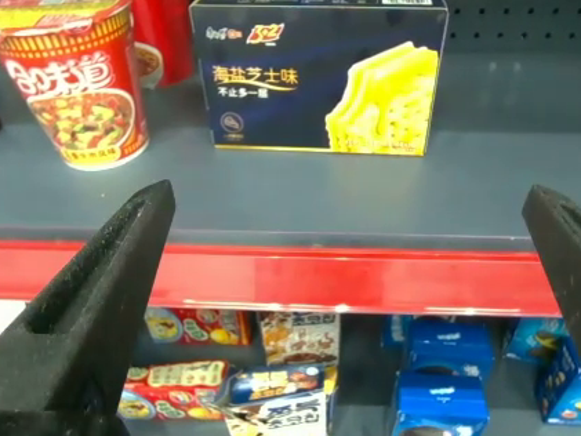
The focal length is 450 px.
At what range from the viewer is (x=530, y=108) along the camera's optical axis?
0.383 m

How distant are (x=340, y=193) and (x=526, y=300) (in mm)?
132

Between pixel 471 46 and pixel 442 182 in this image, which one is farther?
pixel 471 46

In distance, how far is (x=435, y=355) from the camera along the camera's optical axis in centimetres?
52.4

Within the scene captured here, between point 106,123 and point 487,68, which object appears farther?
point 487,68

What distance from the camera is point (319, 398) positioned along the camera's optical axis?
0.472 m

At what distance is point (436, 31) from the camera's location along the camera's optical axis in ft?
0.882

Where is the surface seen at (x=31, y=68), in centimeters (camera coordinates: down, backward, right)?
(-8.7, -27.1, -15.0)

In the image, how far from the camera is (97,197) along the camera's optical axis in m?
0.307

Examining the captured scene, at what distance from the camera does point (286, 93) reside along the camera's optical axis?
30.6cm

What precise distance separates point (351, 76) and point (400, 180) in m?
0.077

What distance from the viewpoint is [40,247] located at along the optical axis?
28.4 centimetres

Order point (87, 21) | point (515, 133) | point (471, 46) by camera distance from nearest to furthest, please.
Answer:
point (87, 21)
point (515, 133)
point (471, 46)

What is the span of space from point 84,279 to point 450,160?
0.289 meters

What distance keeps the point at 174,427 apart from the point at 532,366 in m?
0.513

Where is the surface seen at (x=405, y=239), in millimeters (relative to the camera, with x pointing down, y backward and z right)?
(13, -269, 69)

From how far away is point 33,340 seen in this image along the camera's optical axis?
0.077m

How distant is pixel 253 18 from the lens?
277 mm

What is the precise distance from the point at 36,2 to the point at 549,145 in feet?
1.215

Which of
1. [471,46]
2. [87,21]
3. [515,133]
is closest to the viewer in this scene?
[87,21]

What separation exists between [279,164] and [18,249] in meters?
0.173

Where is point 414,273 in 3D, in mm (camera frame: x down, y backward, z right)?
(33, -265, 74)

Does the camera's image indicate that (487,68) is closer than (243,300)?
No
